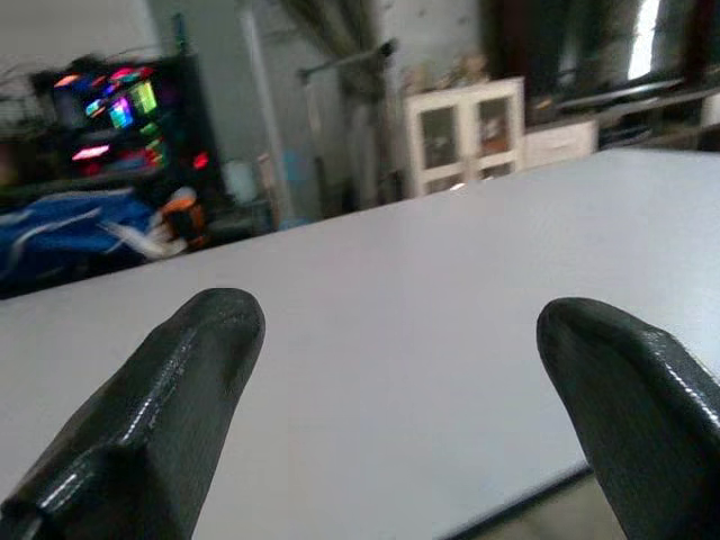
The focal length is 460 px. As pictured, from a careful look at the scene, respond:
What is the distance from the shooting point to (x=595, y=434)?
8.4 cm

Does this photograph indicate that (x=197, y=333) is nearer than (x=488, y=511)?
Yes

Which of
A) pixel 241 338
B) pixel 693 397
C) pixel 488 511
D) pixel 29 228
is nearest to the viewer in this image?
pixel 693 397

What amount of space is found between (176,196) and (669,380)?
1155 millimetres

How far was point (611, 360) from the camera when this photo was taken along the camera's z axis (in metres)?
0.08

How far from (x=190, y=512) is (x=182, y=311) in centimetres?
3.4

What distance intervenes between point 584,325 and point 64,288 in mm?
893

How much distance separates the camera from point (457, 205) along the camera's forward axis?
0.86 meters

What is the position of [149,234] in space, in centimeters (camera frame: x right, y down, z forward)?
(-43.9, -7.0, 93.9)

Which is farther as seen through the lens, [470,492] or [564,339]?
[470,492]

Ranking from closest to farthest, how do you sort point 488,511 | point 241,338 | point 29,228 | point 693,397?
point 693,397 < point 241,338 < point 488,511 < point 29,228

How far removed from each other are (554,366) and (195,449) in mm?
74

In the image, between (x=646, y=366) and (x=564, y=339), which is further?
(x=564, y=339)

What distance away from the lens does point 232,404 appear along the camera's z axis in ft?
0.30

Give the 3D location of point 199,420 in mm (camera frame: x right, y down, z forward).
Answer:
(-26, 24, 74)

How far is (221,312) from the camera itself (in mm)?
86

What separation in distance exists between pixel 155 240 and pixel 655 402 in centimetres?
95.4

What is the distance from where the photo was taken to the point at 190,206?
3.008ft

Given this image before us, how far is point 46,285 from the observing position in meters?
0.85

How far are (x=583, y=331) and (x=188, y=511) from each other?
75 millimetres

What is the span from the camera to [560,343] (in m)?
0.10

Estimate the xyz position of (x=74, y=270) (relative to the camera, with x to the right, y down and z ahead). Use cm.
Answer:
(-54.0, 0.4, 85.6)

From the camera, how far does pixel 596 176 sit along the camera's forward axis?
0.89 m
